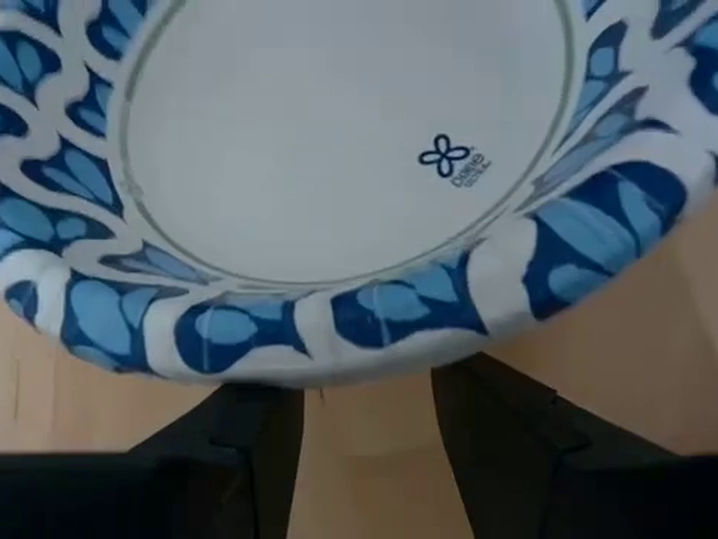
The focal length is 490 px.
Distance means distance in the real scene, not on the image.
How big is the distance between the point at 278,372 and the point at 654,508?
0.156ft

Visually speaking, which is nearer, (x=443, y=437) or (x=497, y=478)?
(x=497, y=478)

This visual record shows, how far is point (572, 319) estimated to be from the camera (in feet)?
0.398

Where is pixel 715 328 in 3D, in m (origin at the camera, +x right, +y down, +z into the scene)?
(0.082, 0.014, 0.114)

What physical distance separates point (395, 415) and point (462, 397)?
0.128 ft

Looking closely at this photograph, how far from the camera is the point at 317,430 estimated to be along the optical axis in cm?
12.6

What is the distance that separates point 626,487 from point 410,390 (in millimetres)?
77

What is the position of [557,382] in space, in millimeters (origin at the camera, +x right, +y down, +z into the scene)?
(47, 27, 118)

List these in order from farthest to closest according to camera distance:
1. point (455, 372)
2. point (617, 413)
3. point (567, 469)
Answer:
point (617, 413) → point (455, 372) → point (567, 469)

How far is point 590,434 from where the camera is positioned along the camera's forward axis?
0.214ft

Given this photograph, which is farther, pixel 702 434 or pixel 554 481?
pixel 702 434

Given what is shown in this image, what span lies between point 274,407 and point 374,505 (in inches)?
2.47

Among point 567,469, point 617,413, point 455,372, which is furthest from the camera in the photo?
point 617,413

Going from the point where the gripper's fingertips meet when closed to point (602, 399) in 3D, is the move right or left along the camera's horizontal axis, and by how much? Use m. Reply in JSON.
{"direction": "right", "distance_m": 0.052}

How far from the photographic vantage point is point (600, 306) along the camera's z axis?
0.396 feet

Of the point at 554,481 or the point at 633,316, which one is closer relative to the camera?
the point at 554,481

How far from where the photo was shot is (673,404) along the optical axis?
112mm

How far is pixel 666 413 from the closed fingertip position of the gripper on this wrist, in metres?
0.066

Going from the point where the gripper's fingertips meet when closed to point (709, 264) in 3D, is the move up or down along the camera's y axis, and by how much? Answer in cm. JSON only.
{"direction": "up", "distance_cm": 2.1}

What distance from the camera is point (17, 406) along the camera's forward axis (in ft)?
0.474

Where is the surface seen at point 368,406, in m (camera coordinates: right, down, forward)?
(0.002, 0.035, 0.125)

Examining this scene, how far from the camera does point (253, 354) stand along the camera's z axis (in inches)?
2.81

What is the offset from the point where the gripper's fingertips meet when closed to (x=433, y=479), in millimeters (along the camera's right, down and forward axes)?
(13, 31, 8)

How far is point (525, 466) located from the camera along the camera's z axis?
2.66 inches

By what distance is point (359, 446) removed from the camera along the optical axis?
0.123 metres

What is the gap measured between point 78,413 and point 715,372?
0.168 metres

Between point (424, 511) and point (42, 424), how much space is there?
11.5 cm
